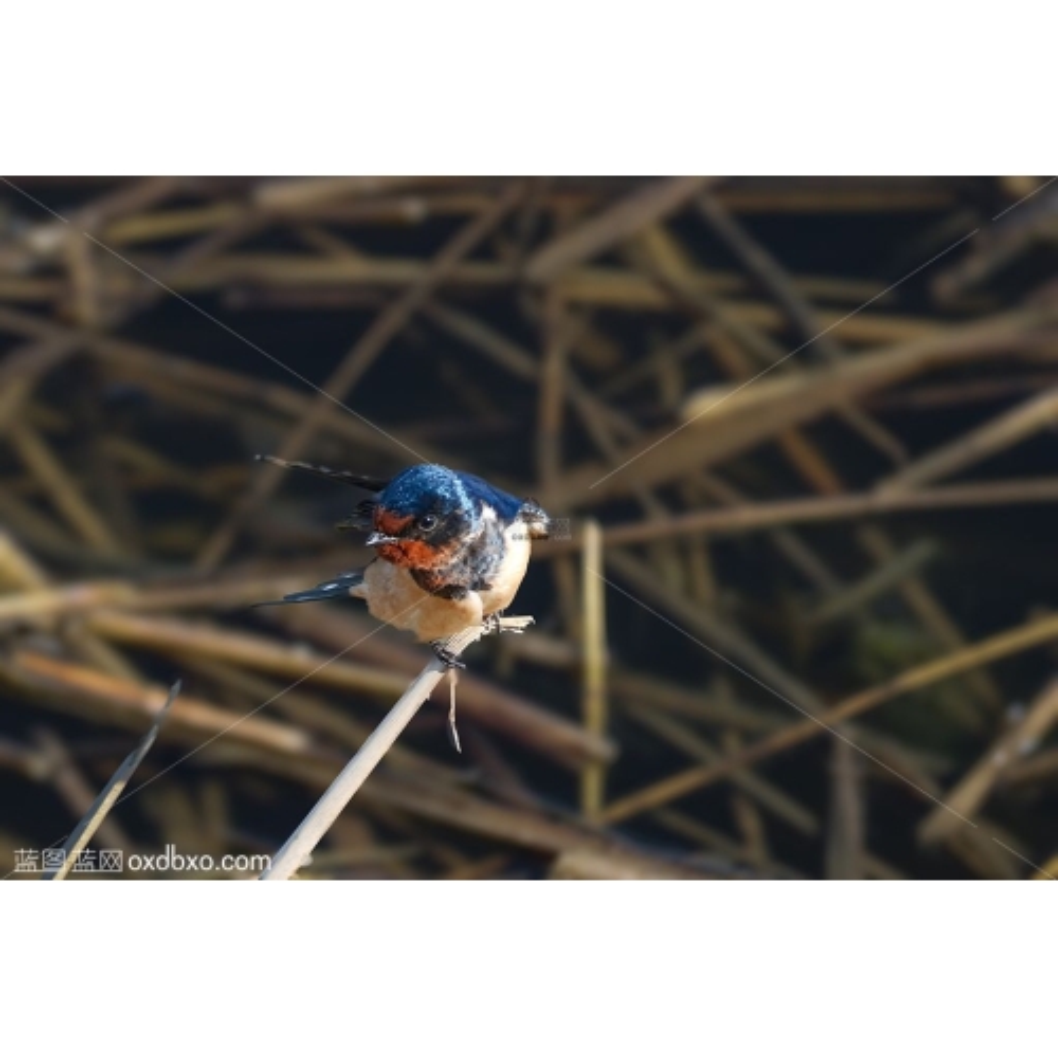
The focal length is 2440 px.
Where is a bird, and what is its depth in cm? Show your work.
Pixel: (432, 551)
Edge pixels: (259, 458), (527, 561)
Size in pixels = sqrt((527 - 259)^2 + (561 - 458)^2) = 287 px
Physical size: about 10.0 cm
Depth = focal length * physical size / size in pixels = 2440 * 10.0 / 287 = 85.0 cm
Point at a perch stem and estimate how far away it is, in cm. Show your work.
Pixel: (371, 756)
Edge pixels: (265, 881), (500, 618)
Size in pixels = sqrt((500 - 265)^2 + (881 - 618)^2) = 353 px
Physical size: about 12.6 cm
Depth = focal length * physical size / size in pixels = 2440 * 12.6 / 353 = 87.1 cm
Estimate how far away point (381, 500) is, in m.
0.835
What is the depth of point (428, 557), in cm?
84.0
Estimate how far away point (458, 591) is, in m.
0.843
